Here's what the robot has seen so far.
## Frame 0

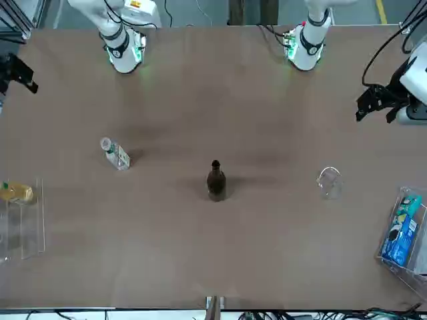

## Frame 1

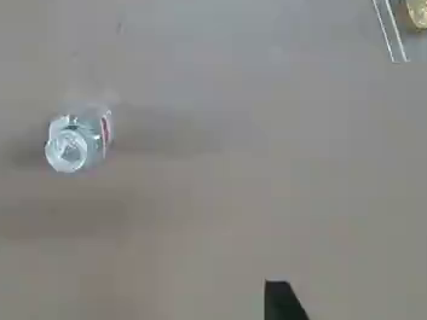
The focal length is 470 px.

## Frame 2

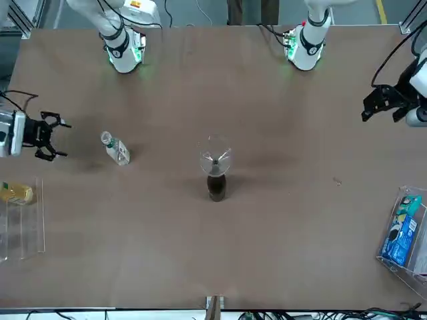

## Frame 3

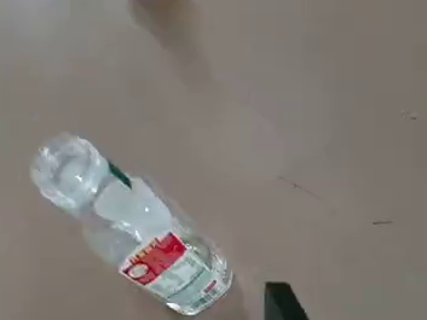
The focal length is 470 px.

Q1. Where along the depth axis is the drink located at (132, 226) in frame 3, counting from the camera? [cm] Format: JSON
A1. {"estimate_cm": 29.7}

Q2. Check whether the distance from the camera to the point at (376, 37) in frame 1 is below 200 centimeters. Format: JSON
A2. {"estimate": true}

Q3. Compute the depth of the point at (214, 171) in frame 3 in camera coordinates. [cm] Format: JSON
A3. {"estimate_cm": 46.9}

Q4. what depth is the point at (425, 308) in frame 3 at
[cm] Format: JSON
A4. {"estimate_cm": 34.3}

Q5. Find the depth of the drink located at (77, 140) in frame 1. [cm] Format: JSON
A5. {"estimate_cm": 45.5}

